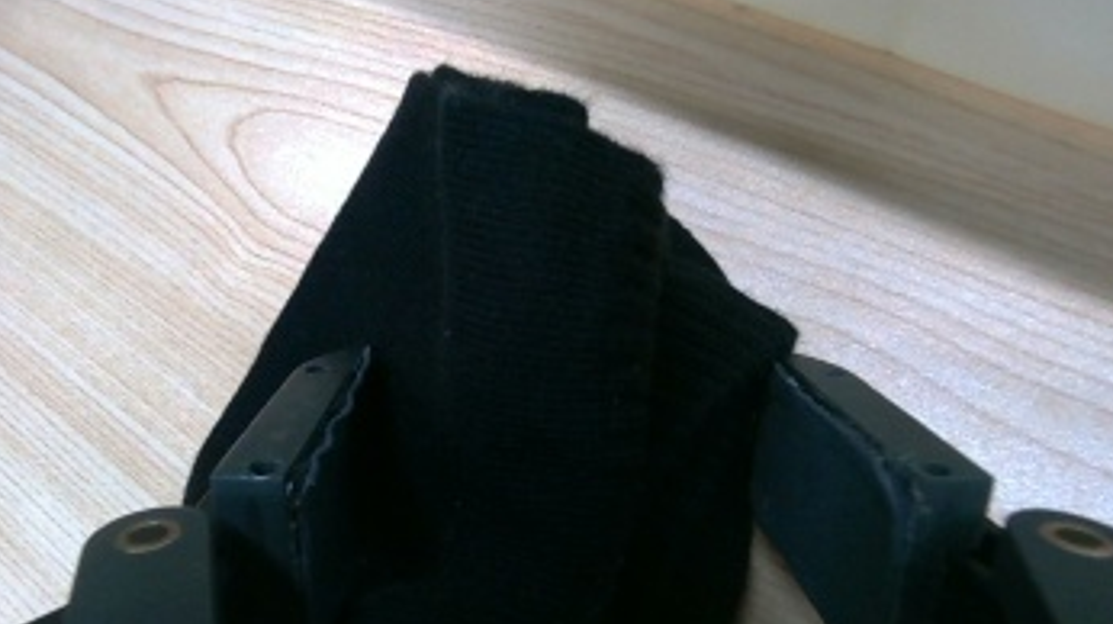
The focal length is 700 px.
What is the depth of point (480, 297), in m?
0.084
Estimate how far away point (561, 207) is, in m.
0.083
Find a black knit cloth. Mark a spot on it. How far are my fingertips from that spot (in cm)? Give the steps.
Where the fingertips would meet: pixel (562, 394), depth: about 11.2 cm
Black knit cloth: pixel (577, 352), depth: about 8.2 cm
Forward = object depth - fingertip depth = 8.2 - 11.2 = -3.0 cm
Right of the fingertips: about -0.1 cm
Down from the fingertips: about -0.7 cm
Straight-line distance = sqrt(forward^2 + right^2 + down^2) = sqrt((-3.0)^2 + (-0.1)^2 + (-0.7)^2) = 3.1 cm
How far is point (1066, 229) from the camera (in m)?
0.106
